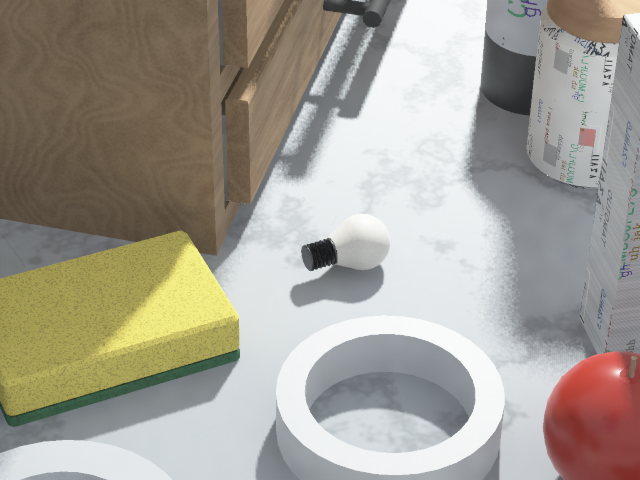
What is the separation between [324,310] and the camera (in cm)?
80.7

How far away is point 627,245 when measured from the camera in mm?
730

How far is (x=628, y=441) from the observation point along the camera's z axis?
66.9 centimetres

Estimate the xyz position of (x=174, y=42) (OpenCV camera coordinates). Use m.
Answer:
(-0.068, -0.092, 0.765)

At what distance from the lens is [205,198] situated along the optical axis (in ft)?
2.683

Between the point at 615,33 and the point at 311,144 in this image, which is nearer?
the point at 615,33

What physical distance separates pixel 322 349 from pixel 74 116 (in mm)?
174

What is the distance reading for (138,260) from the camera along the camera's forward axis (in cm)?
79.2

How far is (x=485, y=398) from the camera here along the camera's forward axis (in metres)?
0.725

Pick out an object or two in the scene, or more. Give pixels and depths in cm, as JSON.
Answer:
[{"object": "bulb", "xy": [350, 245], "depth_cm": 81.3}]

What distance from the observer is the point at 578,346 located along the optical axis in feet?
2.585

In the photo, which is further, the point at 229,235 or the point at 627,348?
the point at 229,235

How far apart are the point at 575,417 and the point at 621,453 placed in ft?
0.079

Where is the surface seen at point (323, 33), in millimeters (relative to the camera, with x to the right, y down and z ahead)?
(2, -120, 951)

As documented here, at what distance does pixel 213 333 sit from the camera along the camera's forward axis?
2.491 feet

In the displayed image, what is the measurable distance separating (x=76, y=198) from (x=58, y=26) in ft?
0.335

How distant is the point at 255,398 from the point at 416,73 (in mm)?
290

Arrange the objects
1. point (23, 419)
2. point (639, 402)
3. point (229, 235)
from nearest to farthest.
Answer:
point (639, 402), point (23, 419), point (229, 235)
